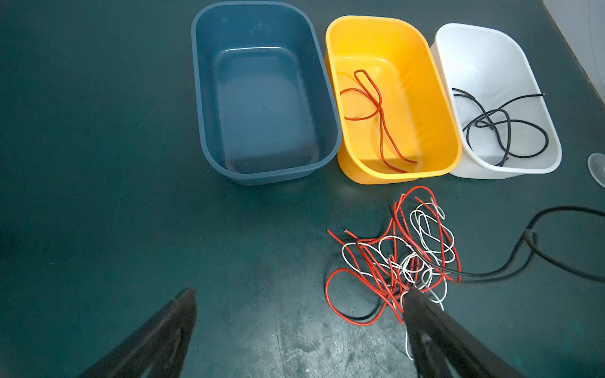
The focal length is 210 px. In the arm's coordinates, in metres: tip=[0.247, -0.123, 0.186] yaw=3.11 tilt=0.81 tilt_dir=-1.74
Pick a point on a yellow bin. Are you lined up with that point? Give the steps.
Yellow bin: at (379, 45)
Going straight down, the gripper lands at: (279, 276)
Error right in the picture: about 0.158 m
Error up in the picture: about 0.341 m
Picture right, in the arm's axes = (cos(yaw), sin(yaw)) = (cos(3.11), sin(3.11)) = (-1.000, 0.032)
Picture up, in the arm's axes = (-sin(yaw), cos(yaw)) = (-0.032, -1.000)
Move = error right * picture right + error up * picture up = 0.158 * (-1.000, 0.032) + 0.341 * (-0.032, -1.000) = (-0.169, -0.336) m
Goal = tip + move = (0.247, -0.123) + (-0.169, -0.336) = (0.078, -0.459) m
Length of the move = sqrt((-0.169)^2 + (-0.336)^2) = 0.376 m
Lined up (within 0.02 m)? 0.376 >= 0.02, so no
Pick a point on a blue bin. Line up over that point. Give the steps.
Blue bin: at (267, 116)
Going straight down, the gripper lands at: (279, 276)
Error right in the picture: about -0.023 m
Error up in the picture: about 0.211 m
Picture right, in the arm's axes = (cos(yaw), sin(yaw)) = (cos(3.11), sin(3.11)) = (-1.000, 0.032)
Picture up, in the arm's axes = (-sin(yaw), cos(yaw)) = (-0.032, -1.000)
Move = error right * picture right + error up * picture up = -0.023 * (-1.000, 0.032) + 0.211 * (-0.032, -1.000) = (0.016, -0.212) m
Goal = tip + move = (0.247, -0.123) + (0.016, -0.212) = (0.263, -0.335) m
Length of the move = sqrt(0.016^2 + (-0.212)^2) = 0.213 m
Lined up already (within 0.02 m)? 0.213 >= 0.02, so no
